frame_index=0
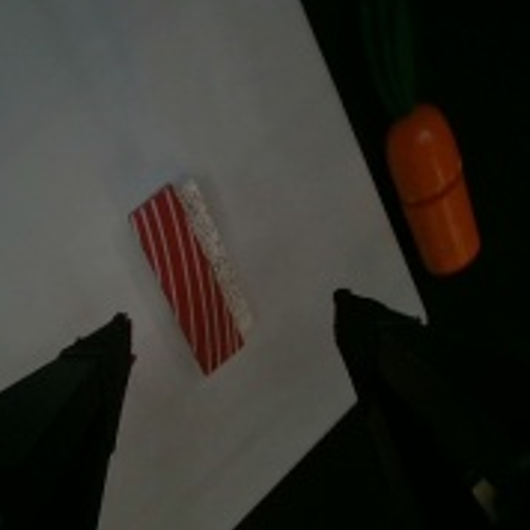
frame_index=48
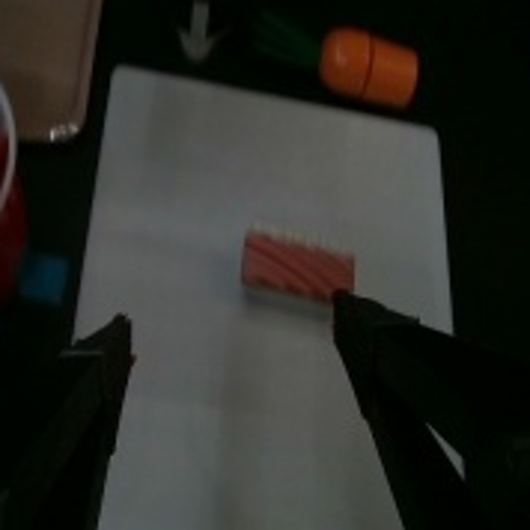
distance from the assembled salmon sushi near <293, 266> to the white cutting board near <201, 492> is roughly 5 in
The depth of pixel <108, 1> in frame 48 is 14 in.
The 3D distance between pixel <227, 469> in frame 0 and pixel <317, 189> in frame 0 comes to 6 in.
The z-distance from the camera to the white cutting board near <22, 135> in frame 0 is 9 in.
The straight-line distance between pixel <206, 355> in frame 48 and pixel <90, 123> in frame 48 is 6 in.
